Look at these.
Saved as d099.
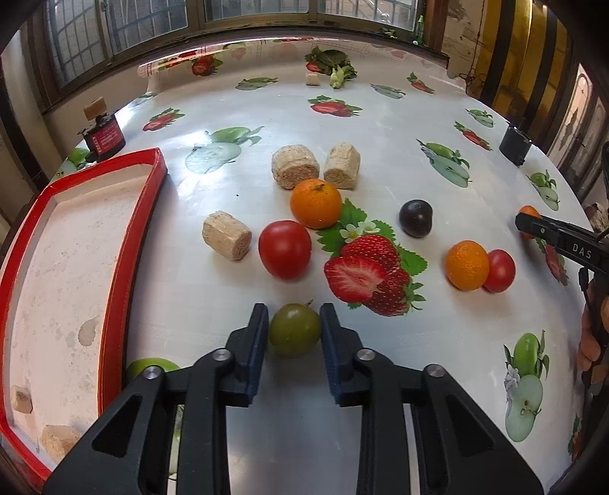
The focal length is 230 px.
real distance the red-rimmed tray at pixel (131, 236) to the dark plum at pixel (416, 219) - 19.6 cm.
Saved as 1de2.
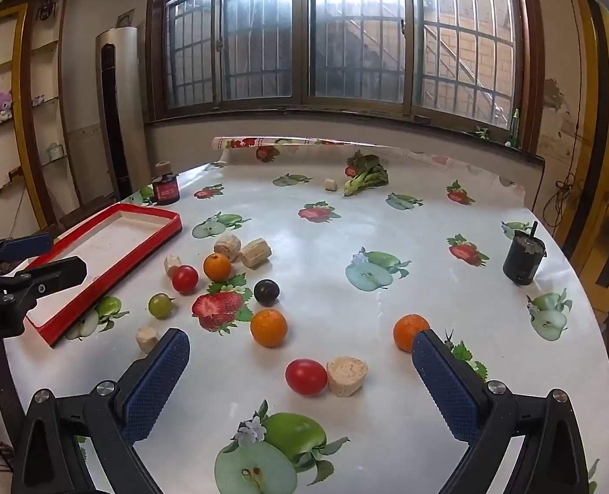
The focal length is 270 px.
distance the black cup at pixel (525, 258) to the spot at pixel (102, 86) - 235.3 cm.
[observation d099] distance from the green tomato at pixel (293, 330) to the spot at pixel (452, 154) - 29.4 cm.
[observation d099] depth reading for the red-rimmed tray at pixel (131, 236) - 13.1 cm.
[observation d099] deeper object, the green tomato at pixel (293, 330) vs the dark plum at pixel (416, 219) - The dark plum.
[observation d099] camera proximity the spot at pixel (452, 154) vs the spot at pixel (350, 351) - The spot at pixel (350, 351).
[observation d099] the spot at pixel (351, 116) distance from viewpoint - 27.2 cm.
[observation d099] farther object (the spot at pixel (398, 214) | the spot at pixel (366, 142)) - The spot at pixel (366, 142).
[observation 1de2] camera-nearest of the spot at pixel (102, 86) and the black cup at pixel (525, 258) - The black cup at pixel (525, 258).
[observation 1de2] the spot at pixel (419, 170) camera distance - 60.9 cm.
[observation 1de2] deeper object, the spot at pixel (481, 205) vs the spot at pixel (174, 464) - The spot at pixel (481, 205).
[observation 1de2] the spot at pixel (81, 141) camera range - 152.1 cm.
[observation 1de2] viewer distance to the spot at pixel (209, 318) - 26.4 cm.
